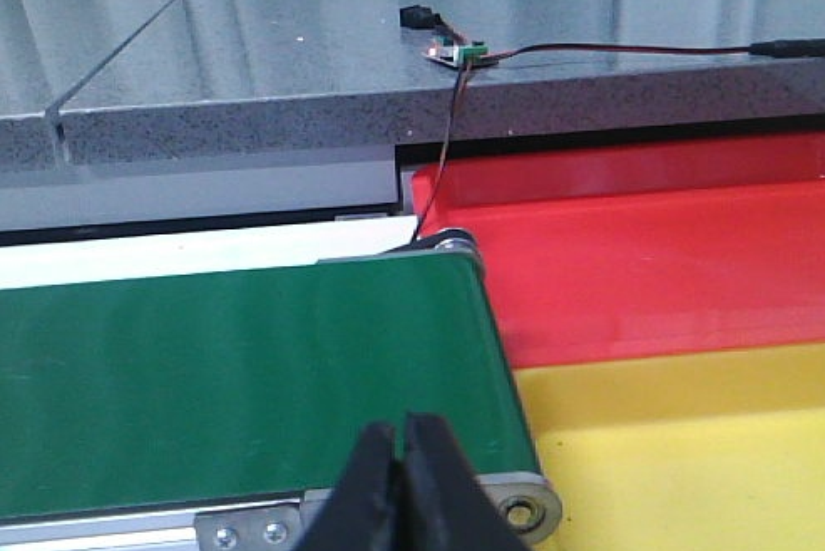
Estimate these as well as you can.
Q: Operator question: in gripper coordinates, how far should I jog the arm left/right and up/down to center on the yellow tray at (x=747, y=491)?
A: To line the gripper up with the yellow tray at (x=747, y=491) in its own frame, it should move 13.9 centimeters right and 13.6 centimeters down.
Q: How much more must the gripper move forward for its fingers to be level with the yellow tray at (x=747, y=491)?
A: The approach-axis offset between the TCP and the yellow tray at (x=747, y=491) is 18.7 centimeters.
